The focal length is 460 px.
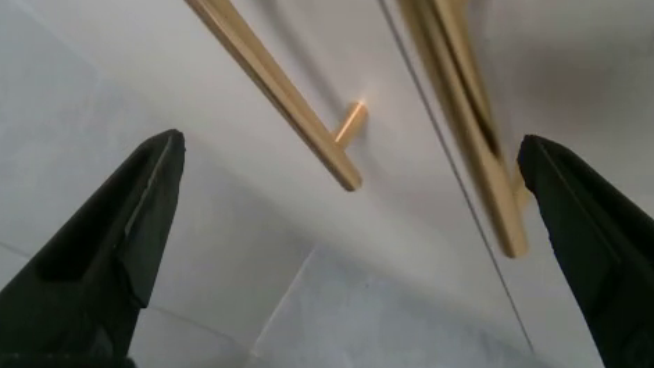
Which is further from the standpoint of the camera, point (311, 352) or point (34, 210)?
point (311, 352)

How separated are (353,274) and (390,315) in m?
0.11

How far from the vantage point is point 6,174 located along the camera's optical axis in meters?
0.50

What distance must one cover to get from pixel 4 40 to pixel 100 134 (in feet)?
0.46

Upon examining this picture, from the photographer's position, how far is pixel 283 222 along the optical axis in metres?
0.80

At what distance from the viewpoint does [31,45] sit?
47.2cm

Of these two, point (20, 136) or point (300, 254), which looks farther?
point (300, 254)

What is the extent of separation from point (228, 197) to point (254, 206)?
0.06 meters

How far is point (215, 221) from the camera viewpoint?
0.71 meters

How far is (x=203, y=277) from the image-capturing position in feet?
2.41

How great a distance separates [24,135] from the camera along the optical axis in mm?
497

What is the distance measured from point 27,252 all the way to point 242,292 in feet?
1.16

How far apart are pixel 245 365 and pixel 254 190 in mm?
363

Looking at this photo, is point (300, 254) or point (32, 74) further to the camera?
point (300, 254)

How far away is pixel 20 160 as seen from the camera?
503 millimetres

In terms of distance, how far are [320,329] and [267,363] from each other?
11.9 cm

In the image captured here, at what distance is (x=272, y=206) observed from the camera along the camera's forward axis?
2.507 ft

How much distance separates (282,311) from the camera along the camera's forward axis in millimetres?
897

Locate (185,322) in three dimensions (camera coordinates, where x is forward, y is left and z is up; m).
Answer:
(0.740, 0.228, -0.223)

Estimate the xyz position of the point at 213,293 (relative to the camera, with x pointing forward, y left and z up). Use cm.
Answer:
(76.1, 18.9, -18.1)

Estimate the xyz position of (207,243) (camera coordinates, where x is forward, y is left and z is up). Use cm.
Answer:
(71.7, 18.8, -9.3)
